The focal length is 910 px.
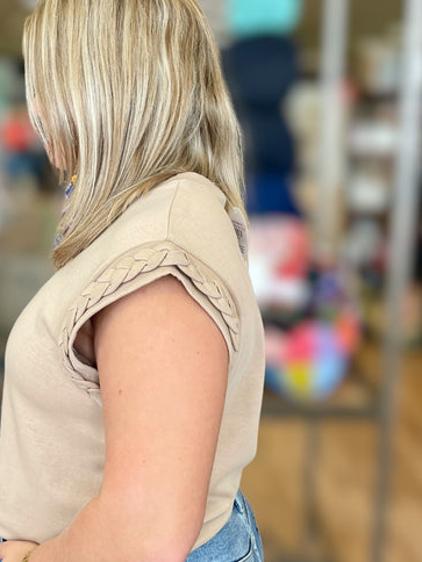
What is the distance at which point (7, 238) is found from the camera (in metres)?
3.46

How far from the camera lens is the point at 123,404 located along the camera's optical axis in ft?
2.20

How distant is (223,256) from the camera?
0.72 meters

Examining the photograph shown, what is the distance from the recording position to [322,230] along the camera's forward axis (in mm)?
3143

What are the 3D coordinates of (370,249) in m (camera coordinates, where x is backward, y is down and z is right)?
(-7.98, -0.27, 1.36)

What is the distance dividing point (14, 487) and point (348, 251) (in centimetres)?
685

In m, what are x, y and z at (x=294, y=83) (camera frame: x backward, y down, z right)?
(-2.43, -0.52, 0.22)

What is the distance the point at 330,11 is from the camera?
2.99 m

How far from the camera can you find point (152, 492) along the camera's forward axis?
26.5 inches

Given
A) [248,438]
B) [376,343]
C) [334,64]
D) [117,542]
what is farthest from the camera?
[376,343]

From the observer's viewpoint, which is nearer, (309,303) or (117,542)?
(117,542)

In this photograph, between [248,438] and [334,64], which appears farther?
[334,64]

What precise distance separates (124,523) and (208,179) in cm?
29

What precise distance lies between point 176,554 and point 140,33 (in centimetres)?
41

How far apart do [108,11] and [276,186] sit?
1.79m

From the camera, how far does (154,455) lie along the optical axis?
668 mm

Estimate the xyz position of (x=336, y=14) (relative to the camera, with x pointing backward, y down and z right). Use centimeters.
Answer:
(-298, -85, 40)

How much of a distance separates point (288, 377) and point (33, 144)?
3404 mm

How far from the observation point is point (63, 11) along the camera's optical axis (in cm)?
72

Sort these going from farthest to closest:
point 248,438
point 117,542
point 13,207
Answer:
point 13,207, point 248,438, point 117,542

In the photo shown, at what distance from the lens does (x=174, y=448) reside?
67cm

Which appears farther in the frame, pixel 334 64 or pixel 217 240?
pixel 334 64

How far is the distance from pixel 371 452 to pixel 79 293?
161 inches
